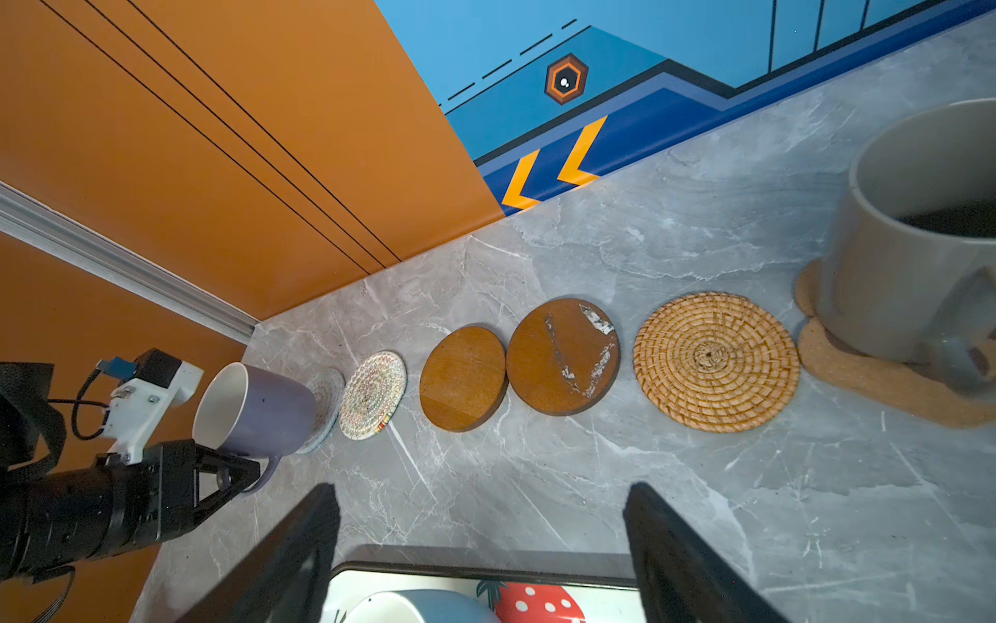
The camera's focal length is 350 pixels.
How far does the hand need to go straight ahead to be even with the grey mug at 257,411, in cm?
22.2 cm.
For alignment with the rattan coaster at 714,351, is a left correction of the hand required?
No.
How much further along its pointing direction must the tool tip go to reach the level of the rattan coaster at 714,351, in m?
0.162 m.
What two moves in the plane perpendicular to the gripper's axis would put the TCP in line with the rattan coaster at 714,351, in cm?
Right 17.9 cm, then down 6.7 cm.
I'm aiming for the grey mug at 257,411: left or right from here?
Left.
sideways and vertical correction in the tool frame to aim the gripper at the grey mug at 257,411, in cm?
Left 23.8 cm, then down 17.6 cm.
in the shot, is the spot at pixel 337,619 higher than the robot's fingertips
No.
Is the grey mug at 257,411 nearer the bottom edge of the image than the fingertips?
No.
